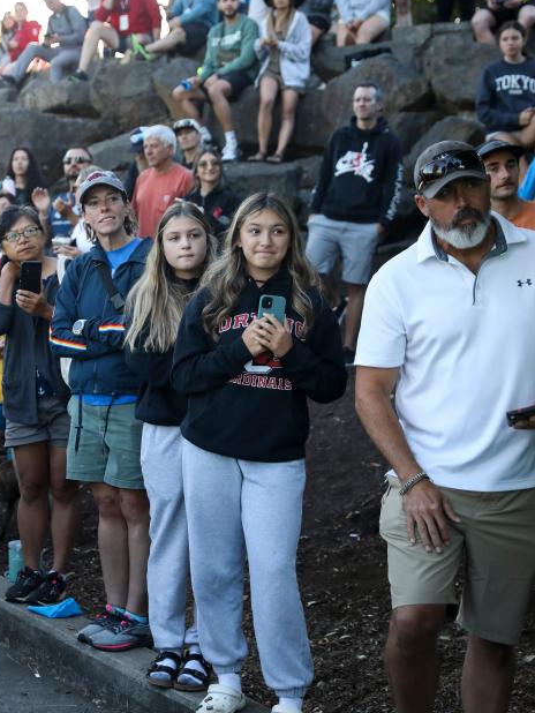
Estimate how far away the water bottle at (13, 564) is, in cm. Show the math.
Endpoints: (16, 539), (12, 582)
Real size ~ 24.0 cm
Size in the image = sqrt((16 - 12)**2 + (582 - 539)**2) = 43 px
Focal length ~ 1260 px
Depth = focal length * real size / size in the image = 1260 * 24.0 / 43 = 703.3 cm
